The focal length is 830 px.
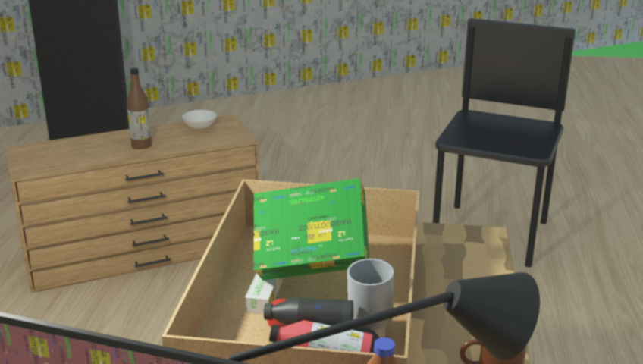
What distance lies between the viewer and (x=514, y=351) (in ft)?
3.372

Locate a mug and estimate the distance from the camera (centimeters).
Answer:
[371,293], 147.1 centimeters

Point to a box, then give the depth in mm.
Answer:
(310,229), 1630 mm

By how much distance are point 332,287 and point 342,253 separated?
145 mm

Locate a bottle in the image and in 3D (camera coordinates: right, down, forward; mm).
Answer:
(310, 311), at (-19, 226, 1456)

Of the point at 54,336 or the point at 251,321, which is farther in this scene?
the point at 251,321

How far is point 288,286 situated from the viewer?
1.712m

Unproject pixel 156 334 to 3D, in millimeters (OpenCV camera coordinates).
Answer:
(-566, 521, 2860)

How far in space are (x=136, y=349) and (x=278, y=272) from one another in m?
0.776

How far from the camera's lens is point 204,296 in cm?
160.1

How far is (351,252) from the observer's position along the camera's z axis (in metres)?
1.586

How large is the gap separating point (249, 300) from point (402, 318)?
297 mm

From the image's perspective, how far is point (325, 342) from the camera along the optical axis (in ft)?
4.520

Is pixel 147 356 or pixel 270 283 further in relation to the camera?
pixel 270 283

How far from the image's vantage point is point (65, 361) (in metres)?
0.904

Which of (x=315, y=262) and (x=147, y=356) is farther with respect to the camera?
(x=315, y=262)

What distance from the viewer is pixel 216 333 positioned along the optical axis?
156.6 centimetres

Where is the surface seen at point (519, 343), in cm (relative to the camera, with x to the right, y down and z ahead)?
(24.3, 19.7, 102.0)

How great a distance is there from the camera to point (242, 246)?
1.856 metres

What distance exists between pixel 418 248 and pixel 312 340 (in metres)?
0.855
